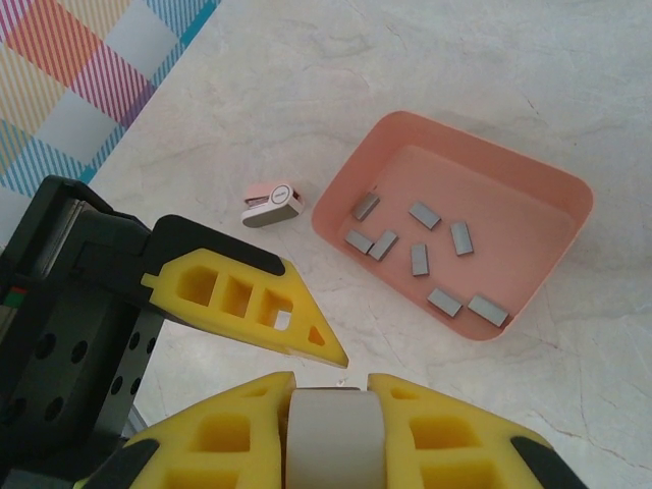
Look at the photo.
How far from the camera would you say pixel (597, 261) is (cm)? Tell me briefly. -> From the lens, pixel (597, 261) is about 27.6 cm away.
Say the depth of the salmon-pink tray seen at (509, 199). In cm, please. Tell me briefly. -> The salmon-pink tray seen at (509, 199) lies at roughly 31.6 cm from the camera.
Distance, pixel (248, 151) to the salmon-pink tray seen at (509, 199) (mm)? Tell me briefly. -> The straight-line distance between pixel (248, 151) and the salmon-pink tray seen at (509, 199) is 295 mm.
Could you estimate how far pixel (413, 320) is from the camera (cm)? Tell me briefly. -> From where the picture was taken, pixel (413, 320) is about 31.9 cm away.
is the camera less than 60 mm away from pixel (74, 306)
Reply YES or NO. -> NO
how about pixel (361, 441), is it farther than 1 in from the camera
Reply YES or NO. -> YES
